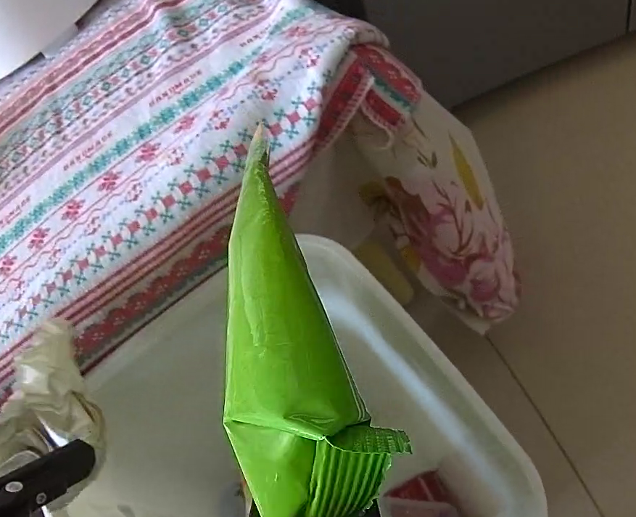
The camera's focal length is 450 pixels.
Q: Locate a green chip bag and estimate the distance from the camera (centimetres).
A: (275, 338), 9.2 cm
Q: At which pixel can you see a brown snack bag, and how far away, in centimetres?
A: I can't answer that: there isn't a brown snack bag in the photo.
